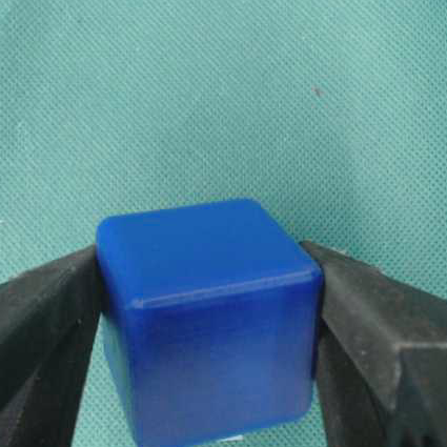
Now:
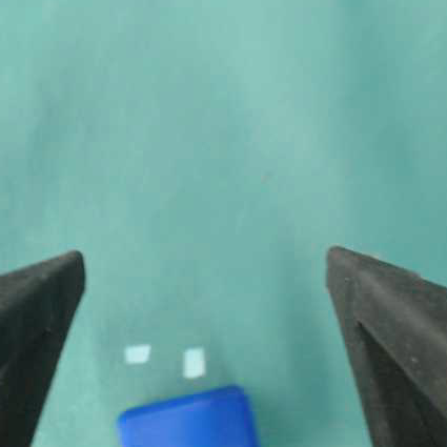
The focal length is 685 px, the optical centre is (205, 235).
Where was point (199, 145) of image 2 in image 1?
[242, 85]
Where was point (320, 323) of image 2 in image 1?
hidden
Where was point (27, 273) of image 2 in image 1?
on the gripper
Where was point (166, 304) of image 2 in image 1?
hidden
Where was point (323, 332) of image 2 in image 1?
hidden
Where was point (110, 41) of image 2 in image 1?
out of view
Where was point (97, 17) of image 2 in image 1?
out of view
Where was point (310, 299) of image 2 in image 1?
hidden
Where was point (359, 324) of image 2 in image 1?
on the gripper
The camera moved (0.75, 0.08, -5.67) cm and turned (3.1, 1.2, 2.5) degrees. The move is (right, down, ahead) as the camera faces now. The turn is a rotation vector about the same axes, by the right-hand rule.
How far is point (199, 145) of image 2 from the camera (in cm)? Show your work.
Match in image 1: (242, 85)
Lens distortion: small
Without the rotation = (242, 85) rotated by (-3.1, -1.2, -2.5) degrees = (222, 122)
Disparity in x = 222 − 199 = 23 px
Pixels from centre = 222 − 205 = 17 px
Depth = (focal length × move right − pixels from centre × move ahead) ÷ disparity = (685 × 0.75 − 17 × (-5.67)) ÷ 23 = (513.75 − (-96.39)) ÷ 23 = 610.14 ÷ 23 = 26.5 cm
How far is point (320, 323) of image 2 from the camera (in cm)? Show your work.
Match in image 1: hidden, so can't triangulate
Estimated depth ≈ 25.1 cm
